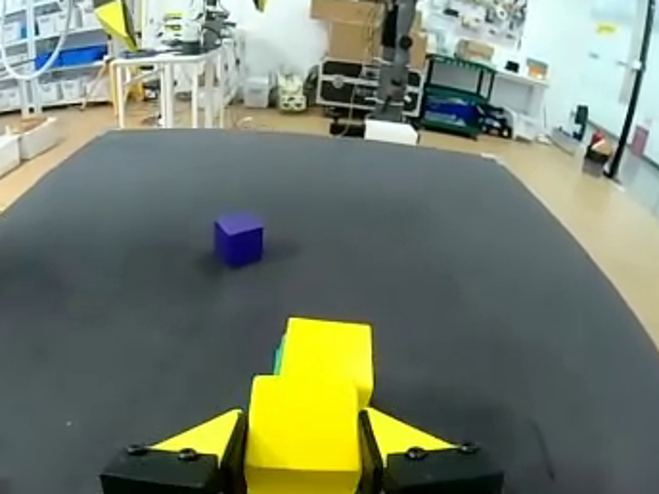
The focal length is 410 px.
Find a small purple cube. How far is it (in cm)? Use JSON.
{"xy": [238, 232], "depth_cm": 30.6}
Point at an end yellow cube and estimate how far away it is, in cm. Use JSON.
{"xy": [318, 347], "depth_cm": 13.6}
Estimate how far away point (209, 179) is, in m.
0.45
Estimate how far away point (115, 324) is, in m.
0.25
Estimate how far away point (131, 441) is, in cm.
18.4
